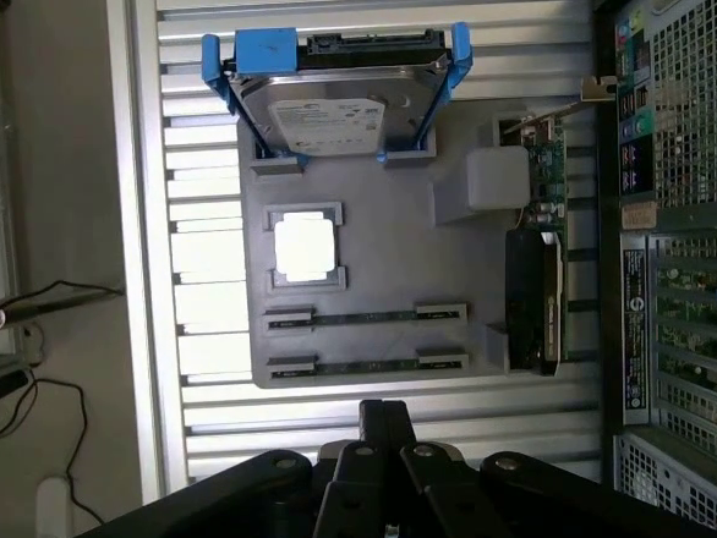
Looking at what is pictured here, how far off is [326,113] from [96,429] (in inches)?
49.72

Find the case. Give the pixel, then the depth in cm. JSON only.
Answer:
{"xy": [679, 336], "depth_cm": 32.4}

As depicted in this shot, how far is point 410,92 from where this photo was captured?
23.5 cm

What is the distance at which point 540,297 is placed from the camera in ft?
0.971

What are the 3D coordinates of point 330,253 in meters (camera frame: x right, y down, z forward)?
(-0.020, -0.011, 0.348)

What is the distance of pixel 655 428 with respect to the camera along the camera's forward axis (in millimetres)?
351

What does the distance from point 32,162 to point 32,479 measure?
0.818 m

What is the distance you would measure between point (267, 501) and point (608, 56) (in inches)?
14.94

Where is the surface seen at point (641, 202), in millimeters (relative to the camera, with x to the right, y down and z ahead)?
(192, -45, 329)

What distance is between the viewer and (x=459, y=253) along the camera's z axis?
362 millimetres

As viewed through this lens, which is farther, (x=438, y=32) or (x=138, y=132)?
(x=138, y=132)

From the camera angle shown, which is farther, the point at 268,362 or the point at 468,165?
the point at 268,362

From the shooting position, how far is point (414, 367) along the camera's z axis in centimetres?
35.3

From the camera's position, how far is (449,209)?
1.009ft

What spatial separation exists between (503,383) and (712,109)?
22.4 cm

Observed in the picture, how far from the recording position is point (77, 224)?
1.165 m

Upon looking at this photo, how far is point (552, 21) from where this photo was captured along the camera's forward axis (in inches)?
14.45

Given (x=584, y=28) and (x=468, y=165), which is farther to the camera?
(x=584, y=28)
